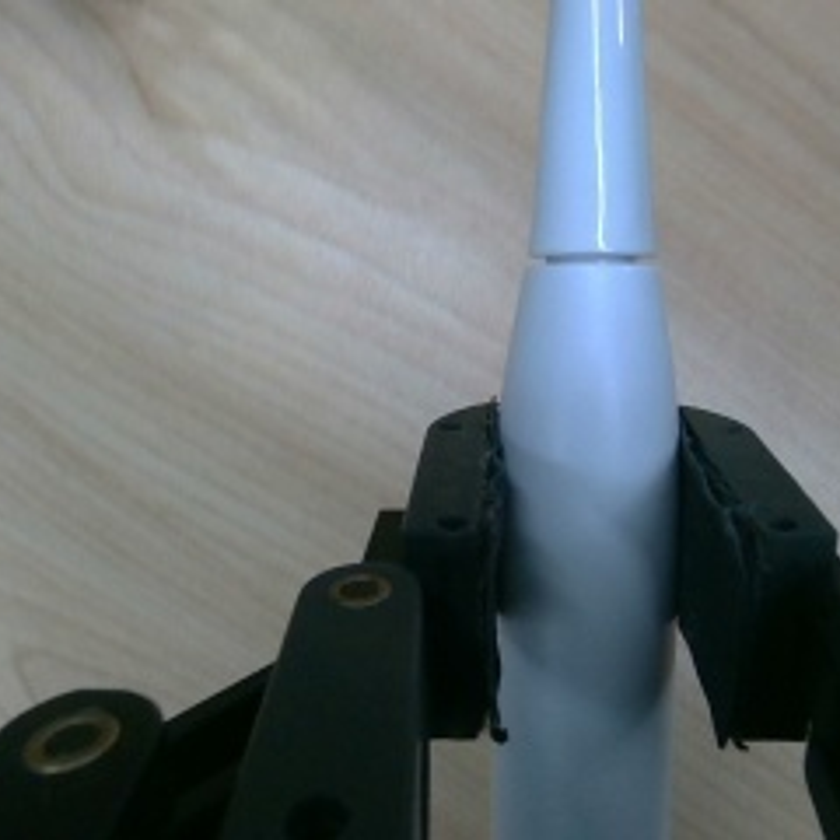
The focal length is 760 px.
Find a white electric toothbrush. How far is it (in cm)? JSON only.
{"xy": [586, 383], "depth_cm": 8.7}
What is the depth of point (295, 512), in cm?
17.3
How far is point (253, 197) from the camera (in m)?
0.180
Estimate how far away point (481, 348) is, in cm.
17.7
